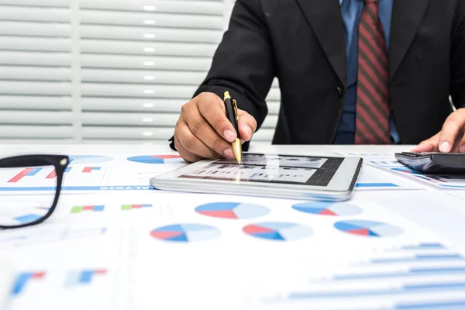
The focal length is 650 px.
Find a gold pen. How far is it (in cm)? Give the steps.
Position in the image: (234, 122)
Edges: (228, 91), (239, 163)
Span in the image = √((239 - 228)² + (163 - 91)²) = 73 px
True span ≈ 9.7 cm
Depth = focal length × true span / span in the image = 650 × 9.7 / 73 = 86.4 cm
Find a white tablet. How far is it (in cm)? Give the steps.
Position in the image: (268, 176)
Edges: (150, 179), (358, 174)
Span in the image = √((358 - 150)² + (179 - 174)²) = 208 px
True span ≈ 23.1 cm
Depth = focal length × true span / span in the image = 650 × 23.1 / 208 = 72.2 cm
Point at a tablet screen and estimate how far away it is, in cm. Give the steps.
Position in the image: (272, 169)
Edges: (179, 177), (337, 169)
Span in the image = √((337 - 179)² + (177 - 169)²) = 158 px
True span ≈ 18.8 cm
Depth = focal length × true span / span in the image = 650 × 18.8 / 158 = 77.3 cm
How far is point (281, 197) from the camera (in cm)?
67.3
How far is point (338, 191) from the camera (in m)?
0.666
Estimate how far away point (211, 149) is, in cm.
87.1
